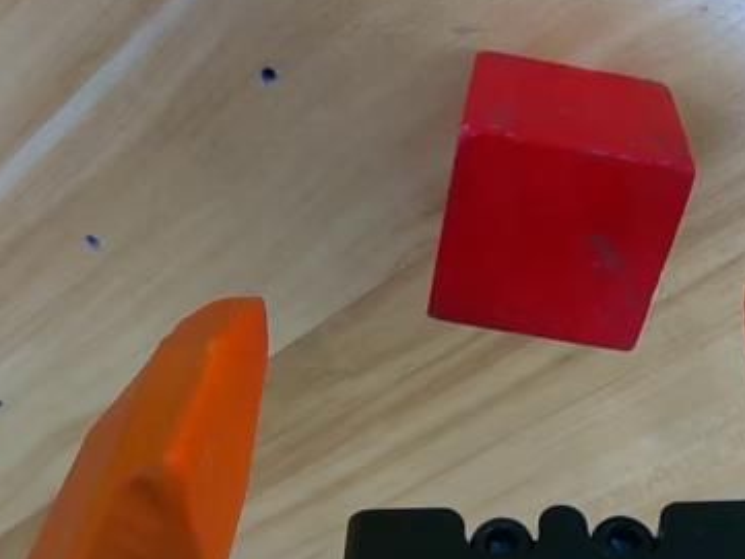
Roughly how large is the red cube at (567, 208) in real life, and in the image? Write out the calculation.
Real size: about 5.4 cm
Edges: (544, 337), (592, 71)
Size in pixels = sqrt((592 - 544)^2 + (337 - 71)^2) = 270 px
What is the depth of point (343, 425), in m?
0.228
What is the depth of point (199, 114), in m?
0.179
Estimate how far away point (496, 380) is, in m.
0.214
